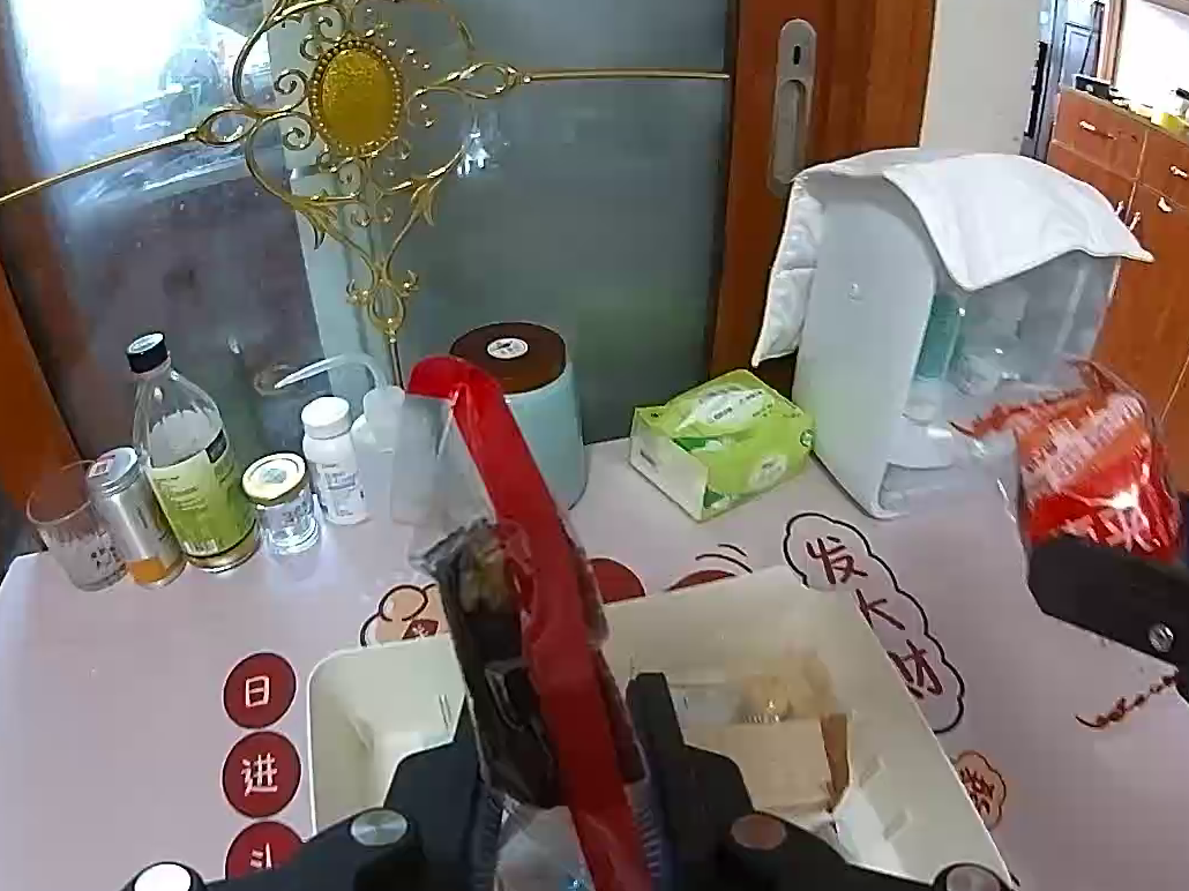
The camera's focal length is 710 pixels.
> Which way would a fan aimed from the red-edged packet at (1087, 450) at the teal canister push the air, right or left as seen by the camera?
left
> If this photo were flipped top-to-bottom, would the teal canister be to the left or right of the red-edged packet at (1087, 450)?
left
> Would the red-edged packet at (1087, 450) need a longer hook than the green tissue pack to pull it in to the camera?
no
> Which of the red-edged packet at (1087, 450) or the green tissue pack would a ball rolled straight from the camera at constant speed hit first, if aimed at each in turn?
the red-edged packet
